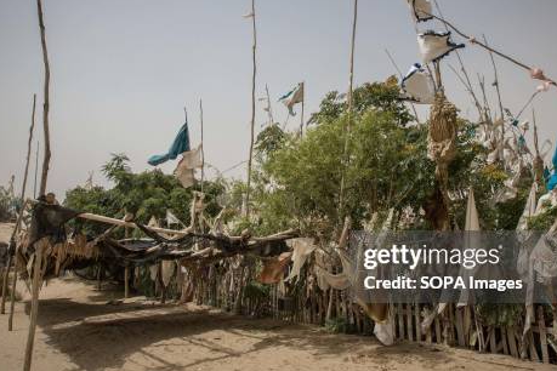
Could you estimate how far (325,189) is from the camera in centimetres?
846

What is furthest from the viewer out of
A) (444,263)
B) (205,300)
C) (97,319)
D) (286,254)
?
(205,300)

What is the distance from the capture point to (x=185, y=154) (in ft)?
31.9

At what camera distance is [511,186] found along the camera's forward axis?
313 inches

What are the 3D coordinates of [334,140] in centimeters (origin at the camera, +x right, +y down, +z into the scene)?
(117, -95, 815)

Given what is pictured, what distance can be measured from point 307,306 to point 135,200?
935 cm

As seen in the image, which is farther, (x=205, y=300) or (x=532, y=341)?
(x=205, y=300)

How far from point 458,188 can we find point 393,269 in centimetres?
204

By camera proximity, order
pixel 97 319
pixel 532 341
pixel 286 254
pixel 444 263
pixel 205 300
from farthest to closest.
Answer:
pixel 205 300, pixel 97 319, pixel 286 254, pixel 444 263, pixel 532 341

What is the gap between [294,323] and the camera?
9960 millimetres

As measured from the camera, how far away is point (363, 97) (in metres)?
10.0

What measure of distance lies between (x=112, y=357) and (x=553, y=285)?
7.55 meters

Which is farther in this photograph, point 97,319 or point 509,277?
point 97,319

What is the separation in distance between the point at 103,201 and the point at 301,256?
41.7ft

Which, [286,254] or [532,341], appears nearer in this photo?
[532,341]

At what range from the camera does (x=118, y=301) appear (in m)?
14.9

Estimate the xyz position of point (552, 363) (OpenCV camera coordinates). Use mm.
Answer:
(4217, 2733, 5946)

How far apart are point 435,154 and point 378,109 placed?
2.89m

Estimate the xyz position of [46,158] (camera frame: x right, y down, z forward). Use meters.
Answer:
(-3.26, -0.38, 5.51)

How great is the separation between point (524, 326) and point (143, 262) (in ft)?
25.4

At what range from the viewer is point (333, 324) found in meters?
8.67

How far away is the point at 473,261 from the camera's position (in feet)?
21.6

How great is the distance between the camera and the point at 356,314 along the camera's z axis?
27.9 ft
